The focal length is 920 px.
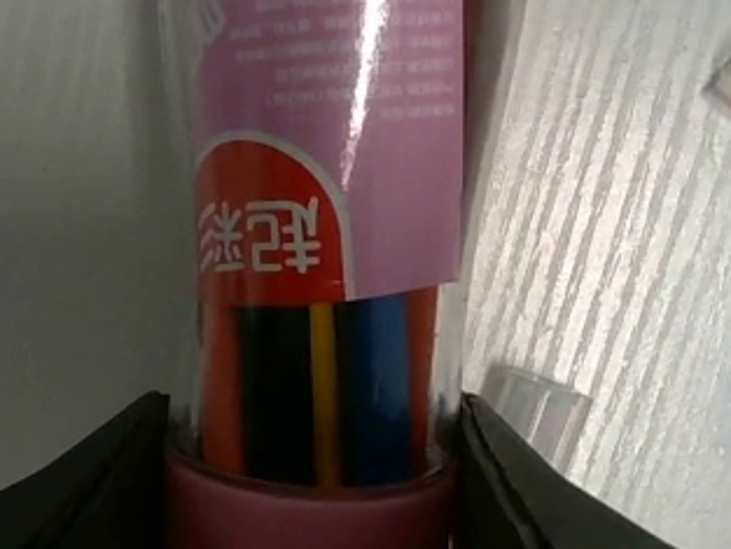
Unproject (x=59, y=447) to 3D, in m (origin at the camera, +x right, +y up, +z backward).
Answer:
(-0.051, -0.029, -0.151)

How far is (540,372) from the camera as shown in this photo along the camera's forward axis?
0.153 m

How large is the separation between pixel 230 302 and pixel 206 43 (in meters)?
0.031

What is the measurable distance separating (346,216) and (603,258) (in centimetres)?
6.1

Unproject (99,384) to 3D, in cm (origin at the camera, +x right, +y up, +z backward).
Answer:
(-4.4, -1.8, -15.0)

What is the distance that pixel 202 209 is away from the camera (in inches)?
4.52

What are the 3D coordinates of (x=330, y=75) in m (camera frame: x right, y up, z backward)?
(-0.004, 0.023, -0.105)

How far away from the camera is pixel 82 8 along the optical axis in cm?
14.7

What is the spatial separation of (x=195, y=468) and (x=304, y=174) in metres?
0.040

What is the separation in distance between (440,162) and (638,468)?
0.240 ft

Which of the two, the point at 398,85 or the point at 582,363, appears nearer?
the point at 398,85

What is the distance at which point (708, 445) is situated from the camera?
15.4 cm

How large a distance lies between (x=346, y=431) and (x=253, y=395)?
12 mm

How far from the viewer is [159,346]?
0.493 feet

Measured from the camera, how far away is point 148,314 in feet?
0.491

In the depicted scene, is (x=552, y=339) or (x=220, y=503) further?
(x=552, y=339)

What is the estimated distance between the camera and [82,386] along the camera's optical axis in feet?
0.493

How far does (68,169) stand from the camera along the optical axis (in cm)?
14.8

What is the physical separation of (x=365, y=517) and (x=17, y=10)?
0.098 m

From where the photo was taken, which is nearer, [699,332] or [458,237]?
[458,237]

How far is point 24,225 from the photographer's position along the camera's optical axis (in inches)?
5.84
